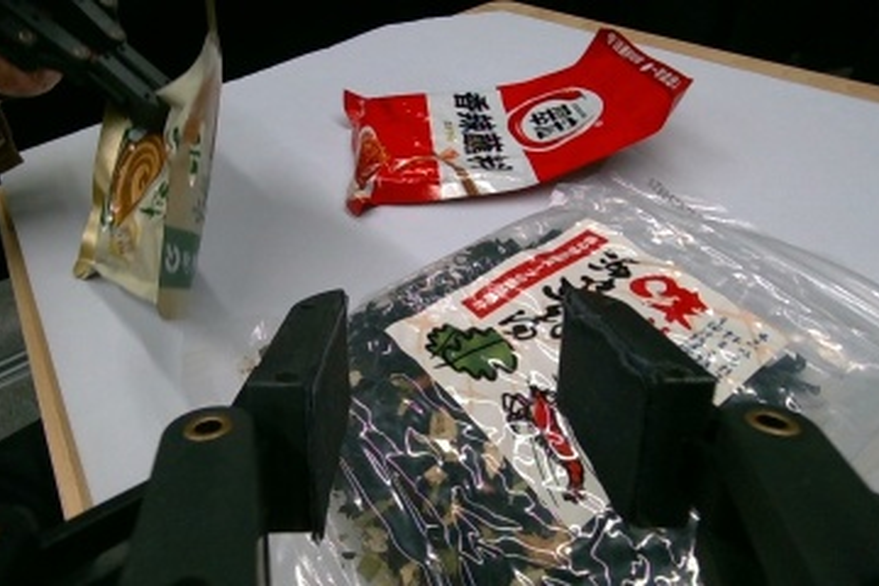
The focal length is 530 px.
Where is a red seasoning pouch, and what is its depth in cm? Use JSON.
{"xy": [484, 140], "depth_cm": 36.0}
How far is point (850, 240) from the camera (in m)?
0.263
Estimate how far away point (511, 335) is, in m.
0.205
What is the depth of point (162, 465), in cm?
6.0
